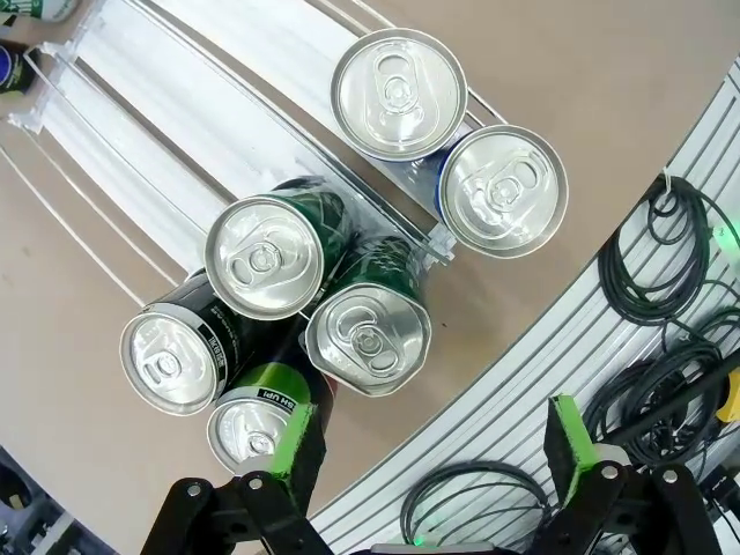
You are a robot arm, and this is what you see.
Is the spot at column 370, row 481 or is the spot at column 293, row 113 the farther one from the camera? The spot at column 370, row 481.
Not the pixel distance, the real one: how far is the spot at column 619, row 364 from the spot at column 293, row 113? 478mm.
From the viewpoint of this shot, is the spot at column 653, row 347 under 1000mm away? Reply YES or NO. YES.
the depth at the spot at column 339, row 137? 277mm.
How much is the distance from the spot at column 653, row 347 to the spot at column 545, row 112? 372mm.
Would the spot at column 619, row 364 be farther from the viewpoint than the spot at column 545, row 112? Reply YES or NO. YES.
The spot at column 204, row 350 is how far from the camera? 171mm.
